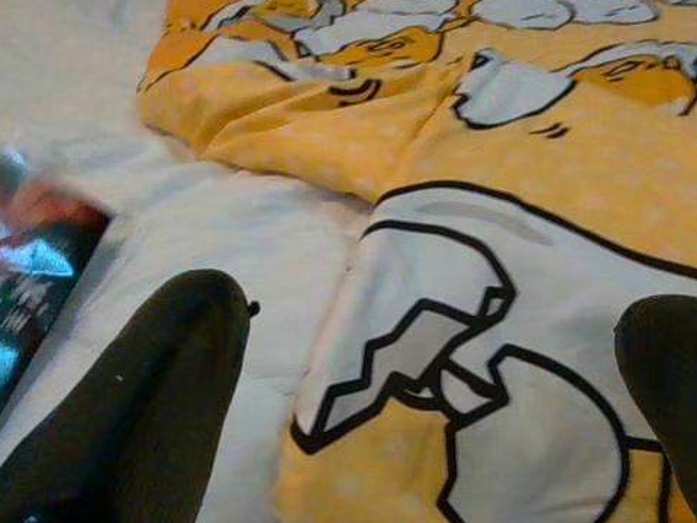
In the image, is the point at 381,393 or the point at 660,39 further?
the point at 660,39

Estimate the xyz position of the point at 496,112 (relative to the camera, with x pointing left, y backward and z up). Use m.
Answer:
(-0.096, -0.380, 0.097)

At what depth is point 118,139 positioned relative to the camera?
0.49m

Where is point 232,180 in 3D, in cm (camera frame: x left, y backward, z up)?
(7.8, -40.6, 5.5)

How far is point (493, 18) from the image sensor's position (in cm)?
63.6

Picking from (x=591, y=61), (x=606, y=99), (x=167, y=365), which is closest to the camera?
(x=167, y=365)

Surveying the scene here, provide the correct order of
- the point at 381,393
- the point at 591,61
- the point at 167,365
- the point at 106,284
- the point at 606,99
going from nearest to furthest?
the point at 167,365, the point at 381,393, the point at 106,284, the point at 606,99, the point at 591,61

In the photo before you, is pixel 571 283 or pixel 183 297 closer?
pixel 183 297

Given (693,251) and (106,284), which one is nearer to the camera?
(693,251)

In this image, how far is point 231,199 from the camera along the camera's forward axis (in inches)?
15.20

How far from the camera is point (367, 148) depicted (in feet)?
1.23

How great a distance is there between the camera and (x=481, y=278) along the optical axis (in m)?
0.29

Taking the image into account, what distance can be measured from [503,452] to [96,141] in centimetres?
39.8

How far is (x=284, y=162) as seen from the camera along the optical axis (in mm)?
394

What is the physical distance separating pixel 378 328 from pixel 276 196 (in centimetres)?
13.9

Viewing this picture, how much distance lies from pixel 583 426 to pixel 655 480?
4.4 cm

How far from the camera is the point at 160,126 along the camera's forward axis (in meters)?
0.49

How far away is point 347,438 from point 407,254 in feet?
0.31

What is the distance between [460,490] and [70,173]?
35.6 centimetres

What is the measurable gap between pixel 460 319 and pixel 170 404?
0.22 meters

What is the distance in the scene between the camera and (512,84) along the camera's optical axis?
1.327 ft

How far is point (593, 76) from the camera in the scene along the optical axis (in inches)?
18.73

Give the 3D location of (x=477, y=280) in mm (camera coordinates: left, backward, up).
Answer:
(-64, -289, -10)
